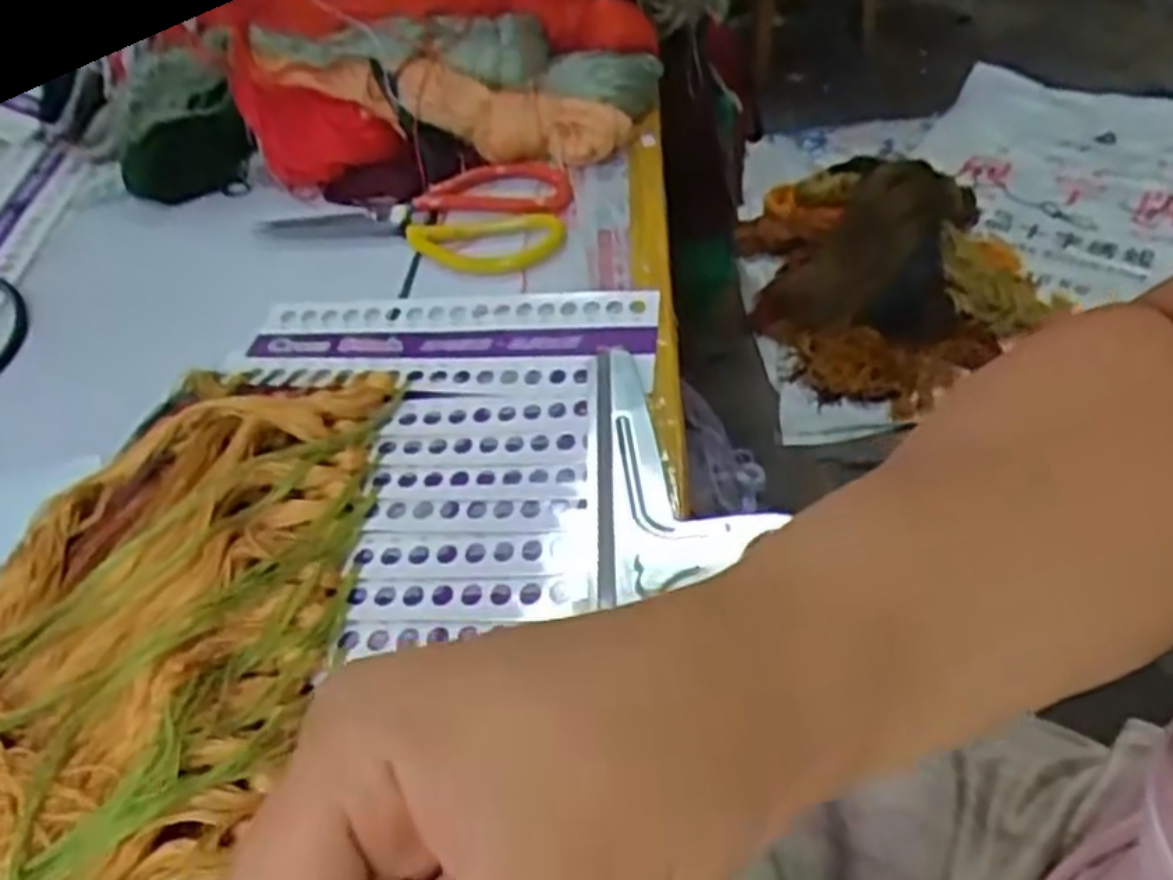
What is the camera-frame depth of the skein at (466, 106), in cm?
69.2
